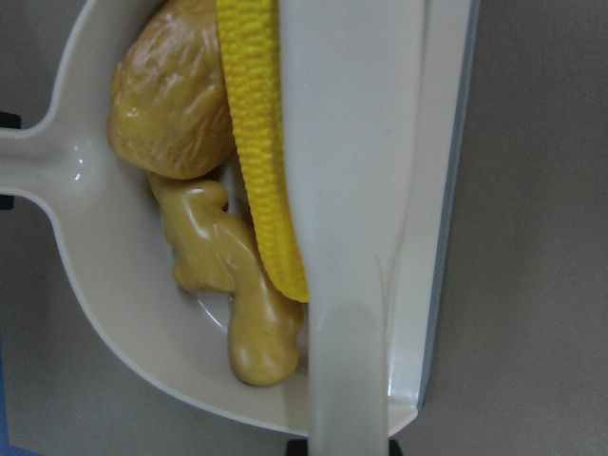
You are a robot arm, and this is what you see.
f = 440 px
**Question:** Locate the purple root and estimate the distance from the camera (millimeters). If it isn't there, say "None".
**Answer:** None

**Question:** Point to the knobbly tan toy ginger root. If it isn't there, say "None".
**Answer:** x=233, y=275

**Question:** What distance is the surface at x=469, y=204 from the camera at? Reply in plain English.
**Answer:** The estimated depth of the surface at x=469, y=204 from the camera is 203 mm.

